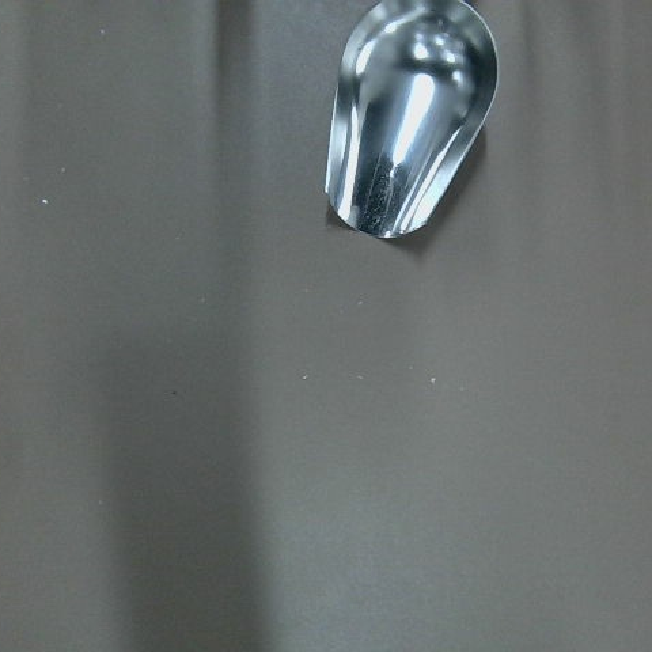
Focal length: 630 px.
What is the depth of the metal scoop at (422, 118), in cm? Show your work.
Physical span ≈ 9.2 cm
Edge pixels: (334, 105), (480, 128)
Span in pixels = √((480 − 334)² + (128 − 105)²) = 148 px
Distance = focal length × physical span / span in pixels = 630 × 9.2 / 148 = 39.2 cm
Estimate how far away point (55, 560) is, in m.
0.390
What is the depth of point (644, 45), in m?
0.430
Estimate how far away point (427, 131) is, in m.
0.394
